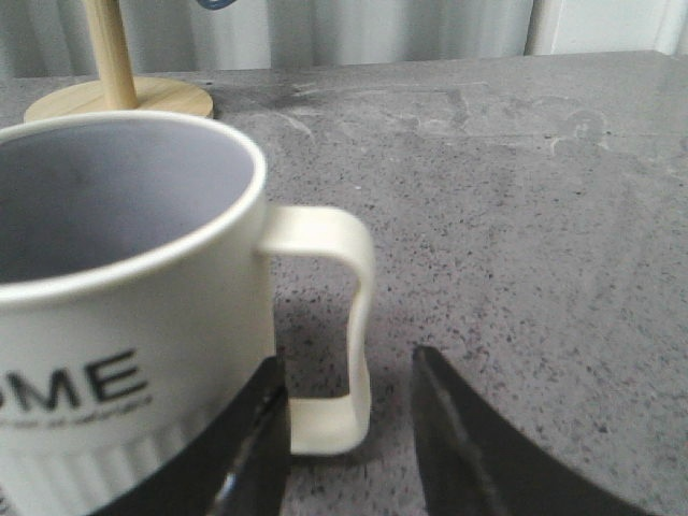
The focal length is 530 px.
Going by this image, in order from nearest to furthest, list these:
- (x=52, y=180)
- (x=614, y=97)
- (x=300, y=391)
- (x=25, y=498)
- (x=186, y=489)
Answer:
(x=186, y=489) → (x=25, y=498) → (x=52, y=180) → (x=300, y=391) → (x=614, y=97)

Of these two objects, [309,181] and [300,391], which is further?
[309,181]

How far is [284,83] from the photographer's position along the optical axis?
0.476 m

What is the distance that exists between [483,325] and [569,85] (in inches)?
13.28

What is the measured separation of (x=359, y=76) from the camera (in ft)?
1.621

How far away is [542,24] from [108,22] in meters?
0.419

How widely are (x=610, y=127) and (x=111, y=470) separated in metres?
0.395

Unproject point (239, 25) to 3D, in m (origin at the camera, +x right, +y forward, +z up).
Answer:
(-0.101, 0.530, 0.219)

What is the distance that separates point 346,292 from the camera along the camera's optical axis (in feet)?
0.771

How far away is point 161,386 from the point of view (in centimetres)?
10.5

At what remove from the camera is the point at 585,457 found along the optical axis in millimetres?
169

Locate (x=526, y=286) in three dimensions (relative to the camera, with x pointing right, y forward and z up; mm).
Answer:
(83, 239, -18)

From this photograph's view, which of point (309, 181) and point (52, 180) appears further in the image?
point (309, 181)

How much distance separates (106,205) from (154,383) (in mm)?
72

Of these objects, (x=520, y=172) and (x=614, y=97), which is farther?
(x=614, y=97)

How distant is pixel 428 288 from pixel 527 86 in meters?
0.306

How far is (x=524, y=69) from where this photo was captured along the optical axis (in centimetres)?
50.9

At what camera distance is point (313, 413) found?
0.538 feet

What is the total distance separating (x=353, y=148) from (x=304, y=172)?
0.154ft

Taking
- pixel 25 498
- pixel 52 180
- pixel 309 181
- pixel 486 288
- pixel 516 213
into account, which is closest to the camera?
pixel 25 498

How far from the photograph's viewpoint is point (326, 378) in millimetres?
195

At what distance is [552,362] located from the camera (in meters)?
0.202

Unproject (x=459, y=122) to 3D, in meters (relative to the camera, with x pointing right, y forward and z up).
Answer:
(0.090, 0.401, 0.093)
